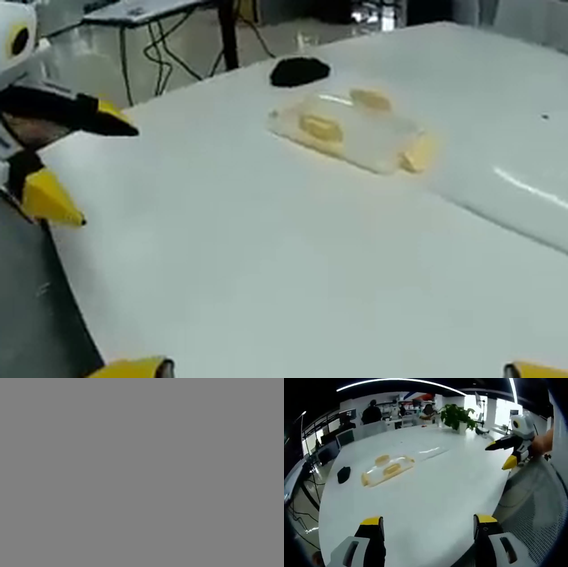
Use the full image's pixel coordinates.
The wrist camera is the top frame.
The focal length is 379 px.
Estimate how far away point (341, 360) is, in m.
0.21
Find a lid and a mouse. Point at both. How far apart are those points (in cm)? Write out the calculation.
Lid: pixel (529, 210), depth: about 31.7 cm
Mouse: pixel (298, 72), depth: about 58.2 cm
Offset in the image plane: about 30.9 cm
Depth offset = 58.2 - 31.7 = 26.5 cm
Total distance = sqrt(offset in the image plane^2 + depth offset^2) = sqrt(30.9^2 + 26.5^2) = 40.7 cm
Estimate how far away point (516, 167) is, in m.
0.38
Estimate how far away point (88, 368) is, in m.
0.19
